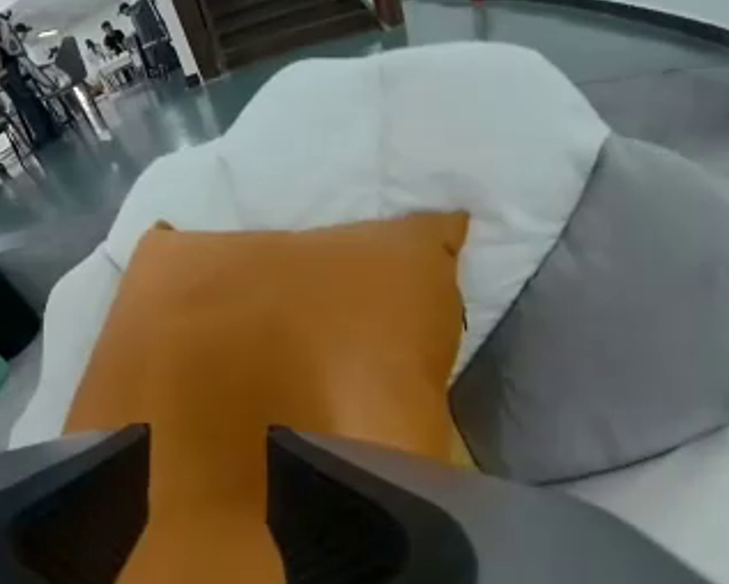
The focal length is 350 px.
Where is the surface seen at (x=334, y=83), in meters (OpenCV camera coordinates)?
(-0.020, -0.241, 0.374)

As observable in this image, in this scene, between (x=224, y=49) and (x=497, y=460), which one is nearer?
(x=497, y=460)

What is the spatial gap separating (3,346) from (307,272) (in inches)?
46.12

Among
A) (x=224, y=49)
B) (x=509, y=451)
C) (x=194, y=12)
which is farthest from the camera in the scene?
(x=224, y=49)

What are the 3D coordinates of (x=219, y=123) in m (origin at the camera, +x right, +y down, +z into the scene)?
(-0.529, -0.676, 1.189)

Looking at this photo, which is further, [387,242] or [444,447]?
[387,242]

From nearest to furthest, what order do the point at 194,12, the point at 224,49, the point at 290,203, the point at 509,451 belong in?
the point at 509,451 < the point at 290,203 < the point at 194,12 < the point at 224,49

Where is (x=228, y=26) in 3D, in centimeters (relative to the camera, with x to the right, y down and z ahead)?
(-89.8, -212.9, 216.8)

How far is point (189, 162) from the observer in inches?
16.71

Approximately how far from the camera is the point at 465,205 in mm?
343

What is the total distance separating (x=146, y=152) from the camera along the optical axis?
1.104 m

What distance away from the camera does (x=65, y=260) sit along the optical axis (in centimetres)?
76.1

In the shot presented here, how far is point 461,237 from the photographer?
1.138 ft

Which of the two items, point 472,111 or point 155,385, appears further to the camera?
point 472,111

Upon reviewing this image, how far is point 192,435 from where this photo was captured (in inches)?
10.10

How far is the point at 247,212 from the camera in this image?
42.9 centimetres

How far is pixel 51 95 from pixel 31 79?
0.255 meters

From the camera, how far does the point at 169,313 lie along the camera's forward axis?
12.31 inches

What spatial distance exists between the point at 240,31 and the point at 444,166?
2.799m

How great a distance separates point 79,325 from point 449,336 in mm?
462

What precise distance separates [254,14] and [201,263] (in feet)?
9.579

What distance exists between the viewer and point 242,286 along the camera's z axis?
319 mm

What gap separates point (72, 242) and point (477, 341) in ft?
3.286
